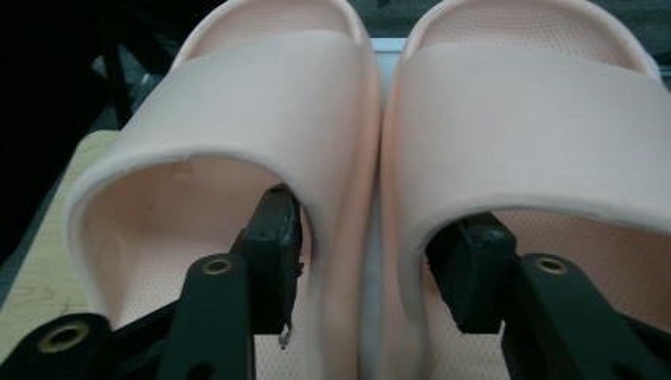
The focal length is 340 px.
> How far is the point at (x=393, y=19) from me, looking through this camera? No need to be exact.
roughly 1.31 meters
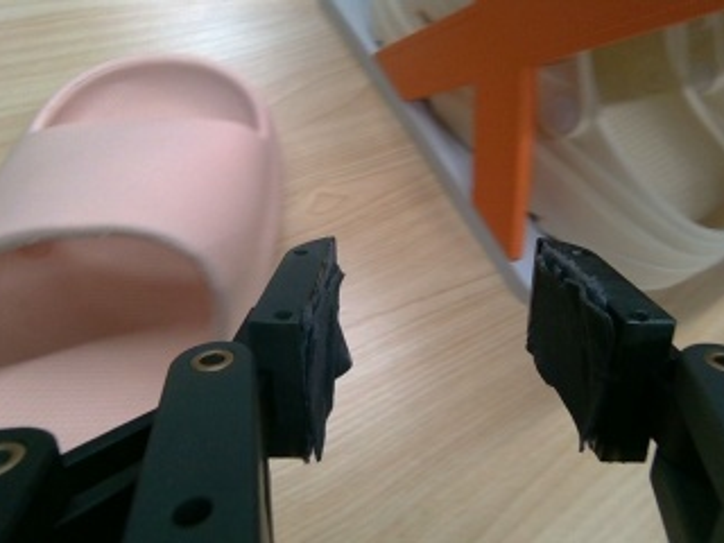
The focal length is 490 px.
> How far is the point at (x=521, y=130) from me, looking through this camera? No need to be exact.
roughly 0.20 meters
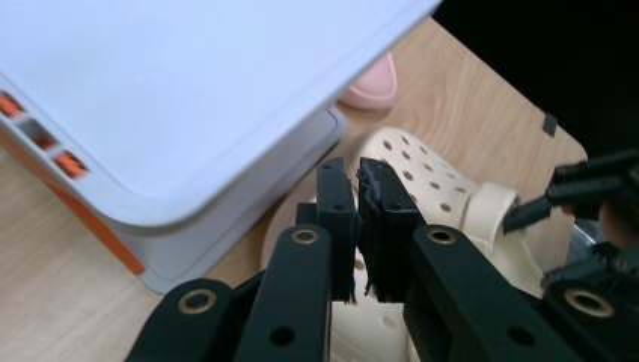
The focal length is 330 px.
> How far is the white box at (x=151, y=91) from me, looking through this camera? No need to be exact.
roughly 0.12 meters
